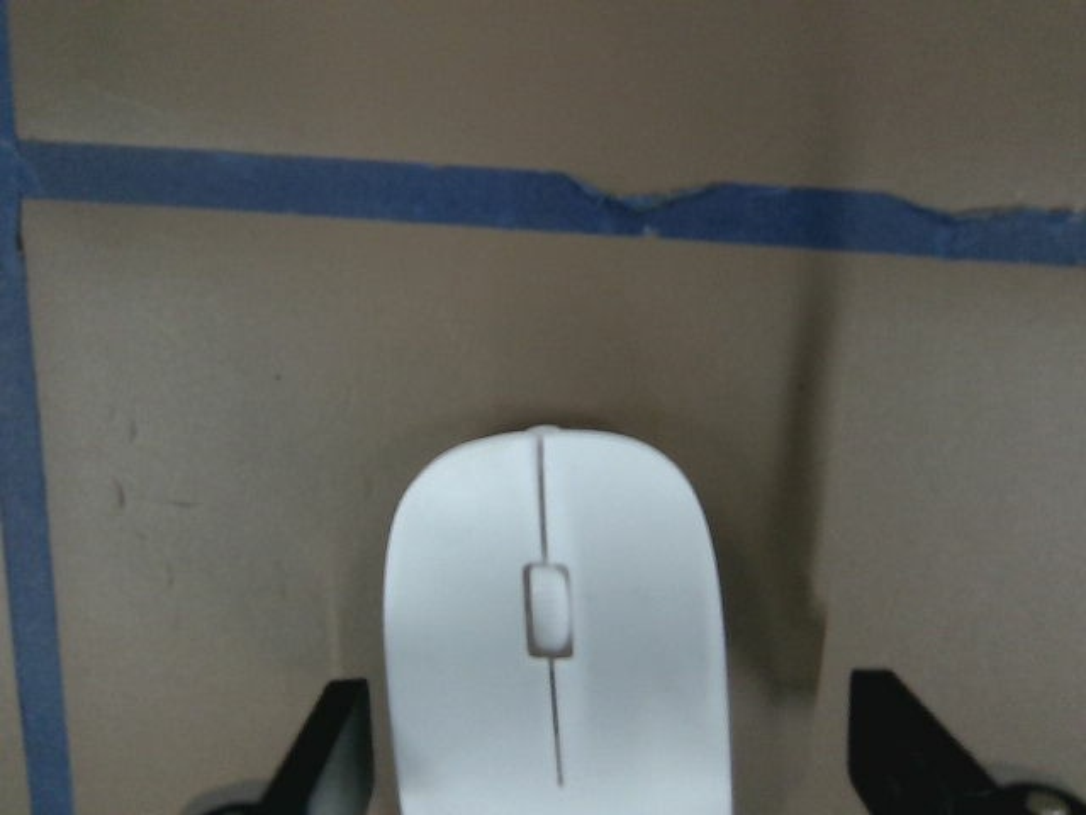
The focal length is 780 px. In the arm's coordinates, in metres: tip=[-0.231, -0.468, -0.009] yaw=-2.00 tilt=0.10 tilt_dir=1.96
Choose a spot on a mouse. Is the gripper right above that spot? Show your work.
Mouse: at (555, 669)
Going straight down, the gripper lands at: (606, 697)
Error right in the image ≈ -0.008 m
Error up in the image ≈ 0.020 m
Image right, in the arm's axes = (cos(yaw), sin(yaw)) = (cos(-2.00), sin(-2.00)) = (-0.416, -0.909)
Image up, in the arm's axes = (-sin(yaw), cos(yaw)) = (0.909, -0.416)
Move = error right * image right + error up * image up = -0.008 * (-0.416, -0.909) + 0.020 * (0.909, -0.416) = (0.022, -0.001) m
Goal = tip + move = (-0.231, -0.468) + (0.022, -0.001) = (-0.209, -0.469) m
Distance to move = sqrt(0.022^2 + (-0.001)^2) = 0.022 m
Lined up (within 0.02 m)? 0.022 >= 0.02, so no
